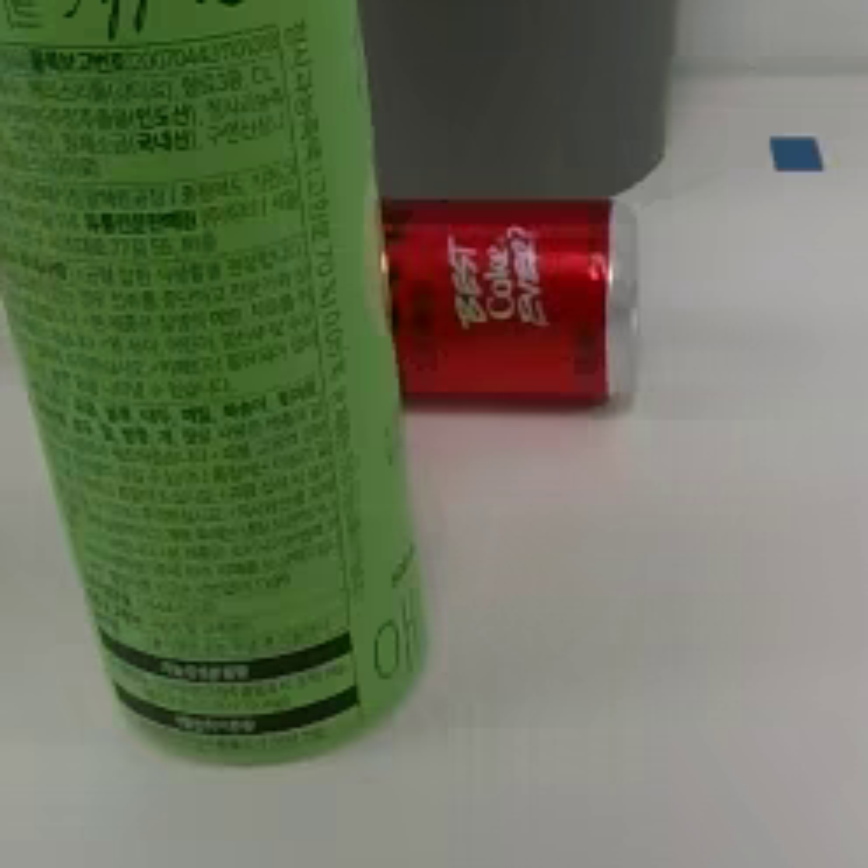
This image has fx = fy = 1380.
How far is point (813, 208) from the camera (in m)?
0.49
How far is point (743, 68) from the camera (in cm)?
62.5
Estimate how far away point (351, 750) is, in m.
0.27
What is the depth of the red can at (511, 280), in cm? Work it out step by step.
Actual size: about 5.2 cm
Edges: (511, 204), (511, 404)
Size in pixels = 404 - 204 = 200 px
Distance from the camera = focal length * actual size / size in pixels = 1380 * 5.2 / 200 = 35.9 cm
